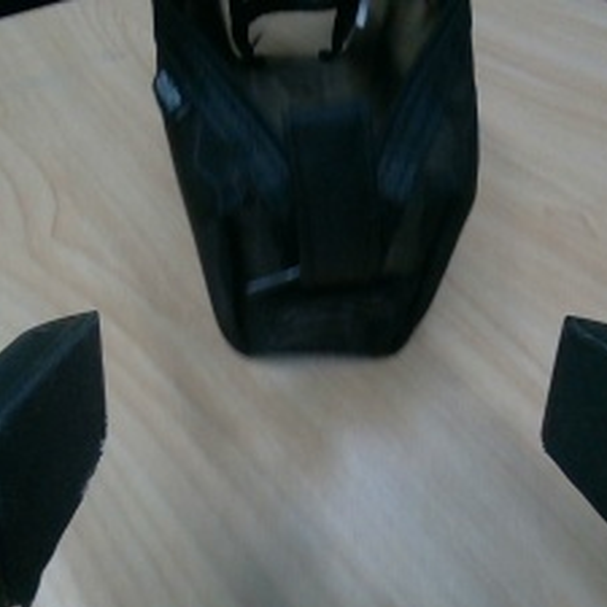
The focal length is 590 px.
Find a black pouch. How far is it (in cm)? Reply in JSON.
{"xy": [325, 141], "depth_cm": 13.5}
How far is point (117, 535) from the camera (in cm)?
14.8
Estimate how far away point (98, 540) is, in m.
0.147
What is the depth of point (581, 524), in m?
0.149
